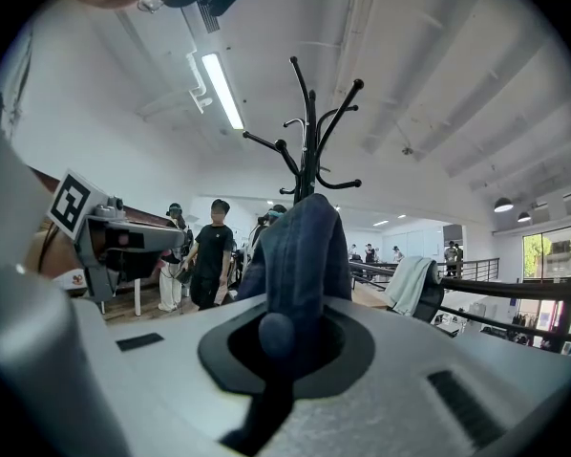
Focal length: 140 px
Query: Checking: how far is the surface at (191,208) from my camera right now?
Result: roughly 308 cm
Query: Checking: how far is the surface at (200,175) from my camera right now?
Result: roughly 307 cm
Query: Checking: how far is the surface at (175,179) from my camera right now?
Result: roughly 250 cm
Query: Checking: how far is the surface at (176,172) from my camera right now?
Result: roughly 248 cm
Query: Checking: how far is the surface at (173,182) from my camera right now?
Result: roughly 247 cm
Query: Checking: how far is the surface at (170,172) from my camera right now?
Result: roughly 234 cm
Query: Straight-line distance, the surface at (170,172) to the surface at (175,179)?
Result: roughly 18 cm
